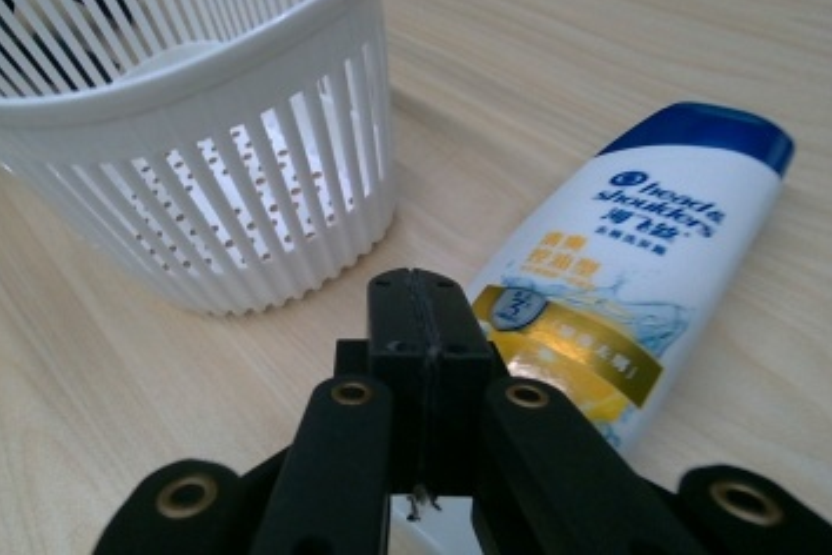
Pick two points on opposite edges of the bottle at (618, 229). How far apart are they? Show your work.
Physical size ≈ 5.5 cm
Endpoints: (562, 189), (718, 302)
Apparent size = √((718 − 562)² + (302 − 189)²) = 193 px
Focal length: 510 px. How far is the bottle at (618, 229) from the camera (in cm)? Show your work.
Distance from the camera = focal length × physical size / apparent size = 510 × 5.5 / 193 = 14.5 cm
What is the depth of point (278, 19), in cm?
10.5
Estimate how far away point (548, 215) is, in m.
0.16
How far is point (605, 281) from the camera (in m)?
0.14
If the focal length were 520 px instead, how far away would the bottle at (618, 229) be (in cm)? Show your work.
Distance from the camera = focal length × physical size / apparent size = 520 × 5.5 / 193 = 14.8 cm
